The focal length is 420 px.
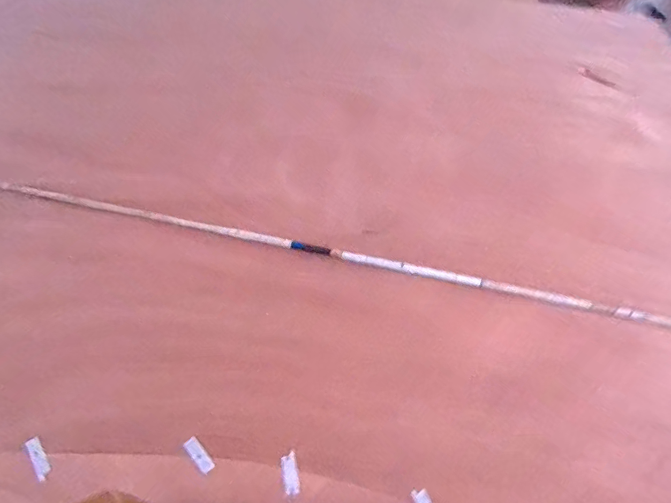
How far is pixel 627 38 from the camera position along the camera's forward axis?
3.497 ft

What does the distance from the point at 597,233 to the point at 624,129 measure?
276 millimetres

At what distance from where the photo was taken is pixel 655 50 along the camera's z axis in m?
1.054

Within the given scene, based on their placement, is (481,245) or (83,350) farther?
(481,245)

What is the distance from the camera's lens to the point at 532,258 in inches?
24.23

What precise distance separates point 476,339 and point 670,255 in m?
0.323

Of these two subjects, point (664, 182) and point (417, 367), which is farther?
point (664, 182)

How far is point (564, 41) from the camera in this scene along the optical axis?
99.7cm

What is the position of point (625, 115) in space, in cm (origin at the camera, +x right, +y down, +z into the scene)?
(54.9, -25.7, 80.4)

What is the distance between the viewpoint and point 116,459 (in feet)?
1.488

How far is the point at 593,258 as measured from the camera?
61.3 cm

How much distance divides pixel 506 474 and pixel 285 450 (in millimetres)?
241

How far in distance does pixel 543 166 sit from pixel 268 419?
23.39 inches

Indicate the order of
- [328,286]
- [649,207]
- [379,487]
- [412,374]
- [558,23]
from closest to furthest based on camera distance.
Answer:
[379,487]
[412,374]
[328,286]
[649,207]
[558,23]

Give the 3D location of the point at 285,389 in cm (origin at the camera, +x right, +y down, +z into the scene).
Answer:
(-6.1, 16.7, 50.7)

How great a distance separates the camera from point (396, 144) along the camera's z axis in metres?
0.730

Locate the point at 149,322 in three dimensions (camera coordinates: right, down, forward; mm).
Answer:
(-244, 93, 545)

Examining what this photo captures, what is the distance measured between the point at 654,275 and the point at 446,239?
0.918ft

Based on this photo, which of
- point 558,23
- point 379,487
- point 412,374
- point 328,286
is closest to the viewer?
point 379,487

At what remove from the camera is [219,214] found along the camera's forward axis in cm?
77.6

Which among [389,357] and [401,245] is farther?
[401,245]

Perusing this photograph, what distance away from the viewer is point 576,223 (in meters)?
0.652

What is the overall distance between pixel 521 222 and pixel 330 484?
0.462m
